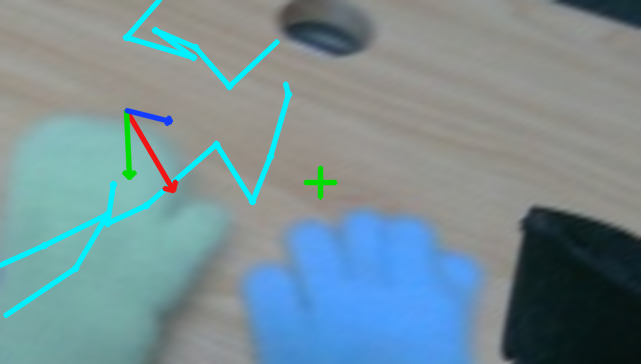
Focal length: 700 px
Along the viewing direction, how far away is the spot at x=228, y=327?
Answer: 25 cm
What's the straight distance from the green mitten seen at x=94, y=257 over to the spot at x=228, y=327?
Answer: 5 cm
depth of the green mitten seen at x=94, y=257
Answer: 23 cm
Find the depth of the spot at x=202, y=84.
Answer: 32 cm
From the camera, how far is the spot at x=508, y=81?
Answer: 37 cm
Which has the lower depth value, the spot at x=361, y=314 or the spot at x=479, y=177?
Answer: the spot at x=361, y=314
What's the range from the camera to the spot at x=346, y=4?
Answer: 38 cm
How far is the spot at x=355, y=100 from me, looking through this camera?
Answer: 34 cm
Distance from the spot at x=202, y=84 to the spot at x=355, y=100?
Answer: 7 cm
